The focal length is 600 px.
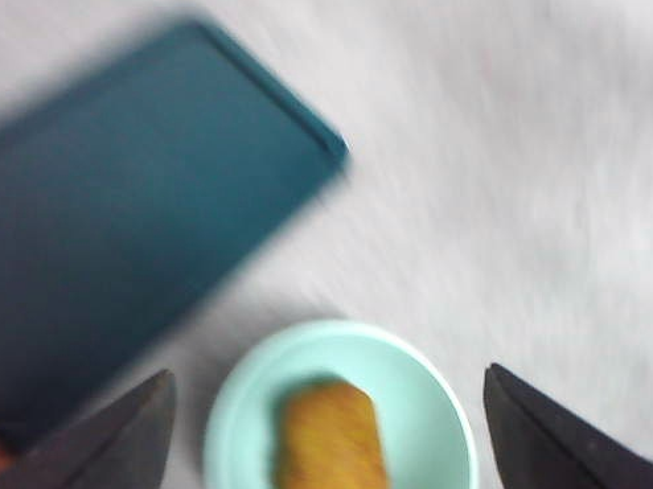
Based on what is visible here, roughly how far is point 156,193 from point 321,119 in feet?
0.403

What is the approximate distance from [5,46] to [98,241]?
6.08 inches

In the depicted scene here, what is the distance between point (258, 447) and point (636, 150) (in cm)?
36.3

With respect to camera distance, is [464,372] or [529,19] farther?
[529,19]

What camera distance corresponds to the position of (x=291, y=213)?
0.376 metres

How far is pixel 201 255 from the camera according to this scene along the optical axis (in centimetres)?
35.2

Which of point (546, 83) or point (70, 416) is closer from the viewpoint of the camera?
point (70, 416)

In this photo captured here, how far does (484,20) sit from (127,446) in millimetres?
479

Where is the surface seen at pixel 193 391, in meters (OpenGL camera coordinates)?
(-0.071, -0.079, -0.325)

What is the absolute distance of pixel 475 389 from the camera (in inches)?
14.13

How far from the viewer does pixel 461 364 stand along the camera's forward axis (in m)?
0.364

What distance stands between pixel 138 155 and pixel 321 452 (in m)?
0.211

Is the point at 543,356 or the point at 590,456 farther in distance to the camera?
the point at 543,356

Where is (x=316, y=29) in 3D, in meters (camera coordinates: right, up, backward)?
(-0.007, 0.162, -0.451)

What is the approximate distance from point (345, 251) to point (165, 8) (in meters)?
0.220

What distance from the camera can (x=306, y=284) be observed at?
0.364m

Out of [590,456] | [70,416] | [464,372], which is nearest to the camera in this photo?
[590,456]

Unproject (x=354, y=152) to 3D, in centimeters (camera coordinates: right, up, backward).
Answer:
(2.0, 6.3, -41.2)

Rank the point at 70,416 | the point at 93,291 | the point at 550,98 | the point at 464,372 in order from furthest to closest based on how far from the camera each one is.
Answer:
the point at 550,98, the point at 464,372, the point at 93,291, the point at 70,416

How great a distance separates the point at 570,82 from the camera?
48.4 centimetres

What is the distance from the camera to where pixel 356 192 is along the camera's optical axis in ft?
1.309

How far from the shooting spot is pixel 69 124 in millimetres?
372

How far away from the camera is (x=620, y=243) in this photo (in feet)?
1.396
